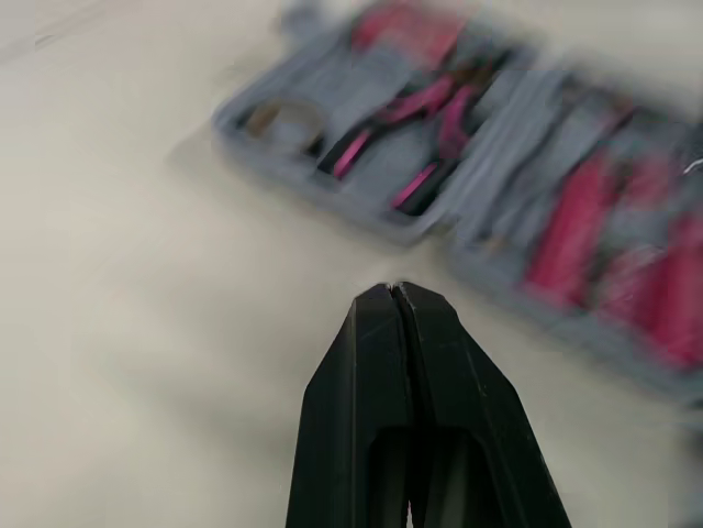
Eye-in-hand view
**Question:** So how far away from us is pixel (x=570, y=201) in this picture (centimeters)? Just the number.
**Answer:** 20.8

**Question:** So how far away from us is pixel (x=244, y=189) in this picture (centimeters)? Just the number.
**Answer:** 20.6

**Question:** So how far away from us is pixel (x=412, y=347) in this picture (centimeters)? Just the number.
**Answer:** 7.0

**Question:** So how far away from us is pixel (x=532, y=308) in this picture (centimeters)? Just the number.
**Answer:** 18.0

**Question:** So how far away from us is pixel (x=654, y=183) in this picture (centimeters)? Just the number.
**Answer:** 22.5

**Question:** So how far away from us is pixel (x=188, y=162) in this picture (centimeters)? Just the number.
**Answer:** 21.2

